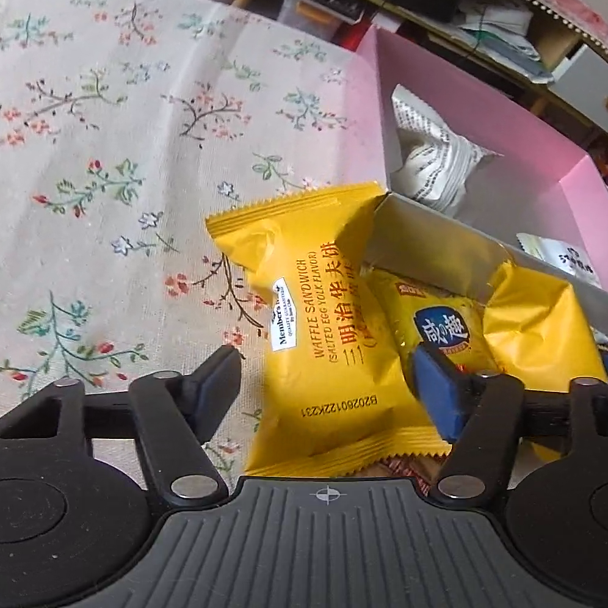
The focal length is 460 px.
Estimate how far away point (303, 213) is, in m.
0.161
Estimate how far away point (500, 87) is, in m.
1.091
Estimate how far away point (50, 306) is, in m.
0.145
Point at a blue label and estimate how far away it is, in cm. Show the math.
Position in the image: (442, 327)
Edges: (432, 306), (452, 352)
Size in the image = √((452 - 432)² + (352 - 306)²) = 50 px
True size ≈ 2.1 cm
Depth = focal length × true size / size in the image = 460 × 2.1 / 50 = 19.3 cm
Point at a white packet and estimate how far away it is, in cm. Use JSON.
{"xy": [439, 159], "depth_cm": 23.5}
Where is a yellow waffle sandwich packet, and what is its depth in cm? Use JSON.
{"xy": [340, 409], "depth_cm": 12.6}
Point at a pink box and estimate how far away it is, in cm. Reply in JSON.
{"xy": [544, 187], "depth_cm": 38.6}
